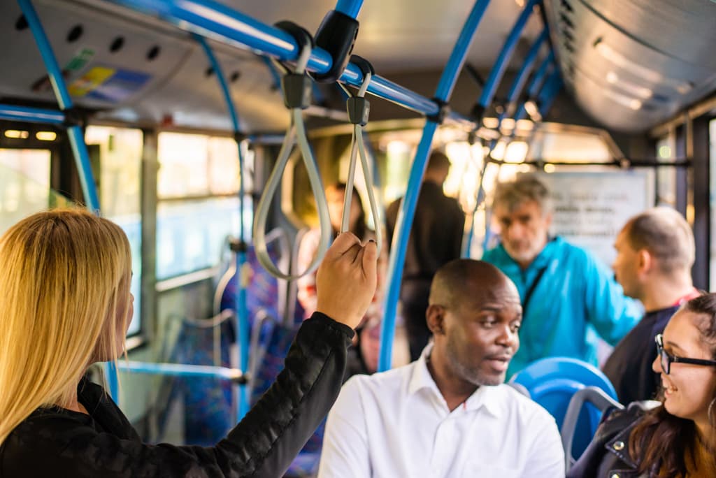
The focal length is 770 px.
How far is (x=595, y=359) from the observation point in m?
3.34

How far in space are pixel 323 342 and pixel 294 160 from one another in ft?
16.8

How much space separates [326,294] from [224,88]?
9.81 feet

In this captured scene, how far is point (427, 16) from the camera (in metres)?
3.89

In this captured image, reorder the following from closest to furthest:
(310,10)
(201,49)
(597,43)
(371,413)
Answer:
(371,413)
(597,43)
(310,10)
(201,49)

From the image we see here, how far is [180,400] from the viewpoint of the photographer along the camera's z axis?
17.1 ft

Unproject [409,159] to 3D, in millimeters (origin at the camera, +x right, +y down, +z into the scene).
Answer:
(532, -822, 8000)

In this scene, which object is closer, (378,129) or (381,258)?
(381,258)

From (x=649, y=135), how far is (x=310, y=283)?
2428 millimetres

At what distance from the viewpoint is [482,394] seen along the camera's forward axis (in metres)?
2.13

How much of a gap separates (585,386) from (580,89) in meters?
2.11

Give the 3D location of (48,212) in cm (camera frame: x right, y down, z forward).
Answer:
(-46, -4, 116)

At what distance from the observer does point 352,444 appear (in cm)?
205

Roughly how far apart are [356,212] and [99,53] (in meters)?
1.84

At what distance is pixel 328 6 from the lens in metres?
3.31

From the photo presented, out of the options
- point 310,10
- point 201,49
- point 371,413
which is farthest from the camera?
point 201,49

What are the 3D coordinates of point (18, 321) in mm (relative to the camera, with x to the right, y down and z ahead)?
(-466, 113, 1062)

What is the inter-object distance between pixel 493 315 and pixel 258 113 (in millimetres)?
3495

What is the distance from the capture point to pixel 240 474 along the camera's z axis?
40.3 inches

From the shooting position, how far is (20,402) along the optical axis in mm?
1038

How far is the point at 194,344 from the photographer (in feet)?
17.5

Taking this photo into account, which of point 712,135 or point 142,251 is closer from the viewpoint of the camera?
point 712,135

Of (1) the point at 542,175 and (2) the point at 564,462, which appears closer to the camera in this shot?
(2) the point at 564,462
